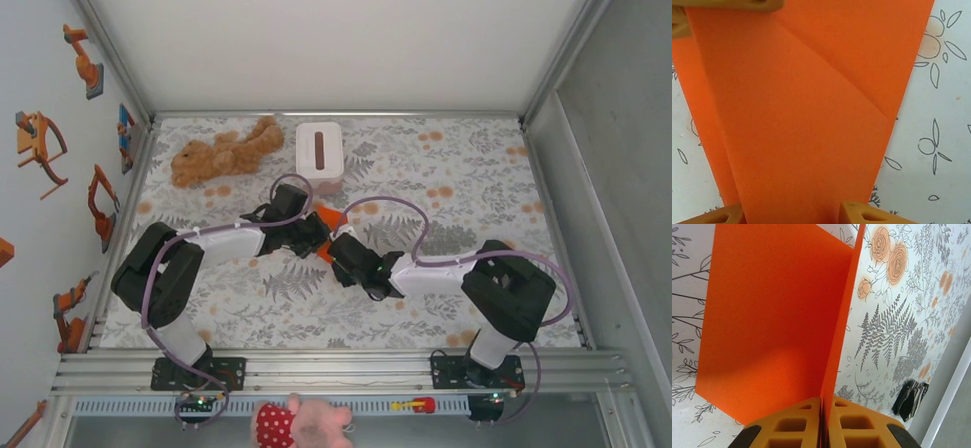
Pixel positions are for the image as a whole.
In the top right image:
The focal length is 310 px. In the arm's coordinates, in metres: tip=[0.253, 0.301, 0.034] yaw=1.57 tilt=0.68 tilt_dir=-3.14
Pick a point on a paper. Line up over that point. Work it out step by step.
Paper: at (800, 115)
Where the gripper would land: (794, 216)
Offset right in the image ≈ 0.002 m
Offset up in the image ≈ 0.032 m
Image right, in the arm's axes = (cos(yaw), sin(yaw)) = (cos(1.57), sin(1.57)) = (0.001, 1.000)
Image up, in the arm's axes = (-sin(yaw), cos(yaw)) = (-1.000, 0.001)
Move = offset right × image right + offset up × image up = 0.002 × (0.001, 1.000) + 0.032 × (-1.000, 0.001) = (-0.032, 0.002) m
New position = tip + move = (0.253, 0.301) + (-0.032, 0.002) = (0.221, 0.303) m
Distance to move = √((-0.032)² + 0.002²) = 0.032 m
Lined up already (within 0.02 m)? 0.032 ≥ 0.02, so no
